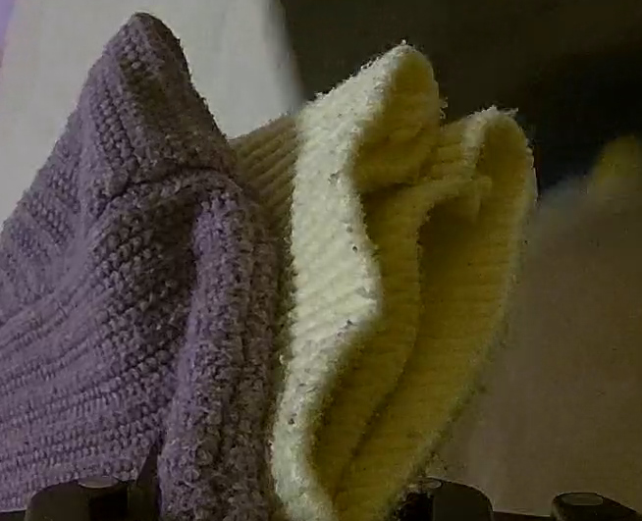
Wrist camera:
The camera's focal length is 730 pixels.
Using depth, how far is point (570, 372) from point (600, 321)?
In the real scene, point (570, 372) and point (600, 321) are separated by 2.8 cm, point to point.

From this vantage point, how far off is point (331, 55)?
Relative to the camera, point (331, 55) sits at a depth of 33.4 cm.

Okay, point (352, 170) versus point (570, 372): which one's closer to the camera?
Of the two, point (352, 170) and point (570, 372), the one nearest the camera is point (352, 170).

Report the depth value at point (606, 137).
The estimated depth of point (606, 137) from the camera is 30.1 cm.

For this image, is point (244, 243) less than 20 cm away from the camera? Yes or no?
yes

